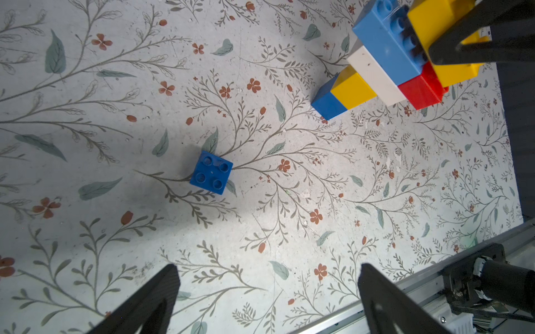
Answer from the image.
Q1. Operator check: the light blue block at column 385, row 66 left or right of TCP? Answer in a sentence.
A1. In this image, the light blue block at column 385, row 66 sits on the gripper's right.

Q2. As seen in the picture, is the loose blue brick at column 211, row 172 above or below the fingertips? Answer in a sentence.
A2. In the picture, the loose blue brick at column 211, row 172 is above the fingertips.

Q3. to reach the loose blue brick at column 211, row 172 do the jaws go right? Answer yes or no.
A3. No

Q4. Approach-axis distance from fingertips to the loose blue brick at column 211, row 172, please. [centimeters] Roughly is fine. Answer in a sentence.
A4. Along where the gripper points, the separation between its tips and the loose blue brick at column 211, row 172 is 9 cm.

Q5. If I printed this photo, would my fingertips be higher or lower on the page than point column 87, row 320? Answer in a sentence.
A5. The fingertips are higher in the photo.

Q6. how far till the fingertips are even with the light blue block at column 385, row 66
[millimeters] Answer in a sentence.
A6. The forward offset of the light blue block at column 385, row 66 from the gripper's fingertips along the approach axis is 115 mm.

